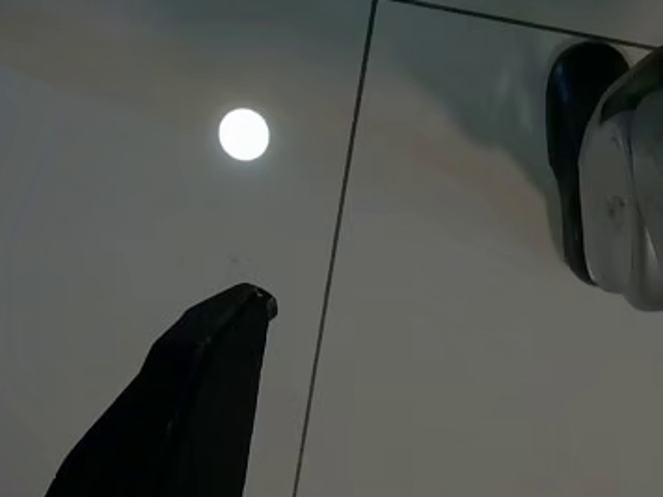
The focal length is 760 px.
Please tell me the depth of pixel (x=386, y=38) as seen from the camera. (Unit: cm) Pixel (x=386, y=38) sits 56.6 cm from the camera.
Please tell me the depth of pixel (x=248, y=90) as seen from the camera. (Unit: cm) Pixel (x=248, y=90) sits 59.8 cm from the camera.
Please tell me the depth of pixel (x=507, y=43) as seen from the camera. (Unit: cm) Pixel (x=507, y=43) sits 55.2 cm from the camera.
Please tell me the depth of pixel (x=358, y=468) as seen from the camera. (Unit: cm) Pixel (x=358, y=468) sits 69.0 cm from the camera.
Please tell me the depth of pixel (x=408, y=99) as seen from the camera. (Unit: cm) Pixel (x=408, y=99) sits 57.8 cm from the camera.
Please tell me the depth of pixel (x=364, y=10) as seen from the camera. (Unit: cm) Pixel (x=364, y=10) sits 56.3 cm from the camera.
